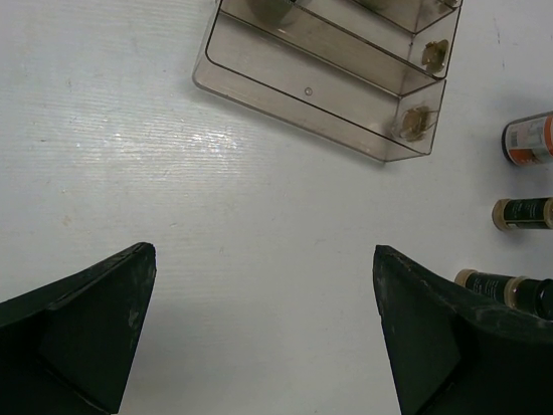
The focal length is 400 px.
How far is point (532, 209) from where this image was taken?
0.449 metres

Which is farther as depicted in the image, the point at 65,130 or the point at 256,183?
the point at 256,183

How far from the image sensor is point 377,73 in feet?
1.430

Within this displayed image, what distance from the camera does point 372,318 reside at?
0.424m

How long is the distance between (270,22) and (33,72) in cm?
21.7

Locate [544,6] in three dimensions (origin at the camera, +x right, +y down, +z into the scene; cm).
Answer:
(37.3, -28.0, 54.5)

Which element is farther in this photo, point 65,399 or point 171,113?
point 171,113

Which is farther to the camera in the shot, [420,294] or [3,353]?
[420,294]

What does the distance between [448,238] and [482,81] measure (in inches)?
8.12

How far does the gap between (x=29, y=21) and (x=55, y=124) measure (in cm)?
8.4

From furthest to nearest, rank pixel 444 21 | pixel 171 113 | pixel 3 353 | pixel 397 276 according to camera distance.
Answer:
pixel 444 21 → pixel 171 113 → pixel 397 276 → pixel 3 353

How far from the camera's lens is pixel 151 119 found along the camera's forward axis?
346 mm

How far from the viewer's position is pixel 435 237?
0.459 m

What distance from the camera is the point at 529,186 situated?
52.2 cm

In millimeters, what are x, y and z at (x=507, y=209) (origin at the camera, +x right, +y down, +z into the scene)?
(282, 2, 479)

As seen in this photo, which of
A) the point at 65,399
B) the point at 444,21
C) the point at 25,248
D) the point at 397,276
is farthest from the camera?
the point at 444,21

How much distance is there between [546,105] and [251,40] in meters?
0.428

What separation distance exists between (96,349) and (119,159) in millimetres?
260

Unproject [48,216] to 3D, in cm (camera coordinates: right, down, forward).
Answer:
(-18.3, 0.7, 31.4)

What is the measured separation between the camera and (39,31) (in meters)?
0.316

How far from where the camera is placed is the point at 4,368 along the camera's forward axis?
0.226ft

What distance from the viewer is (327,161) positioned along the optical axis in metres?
0.410

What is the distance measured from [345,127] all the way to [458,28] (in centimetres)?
21.7
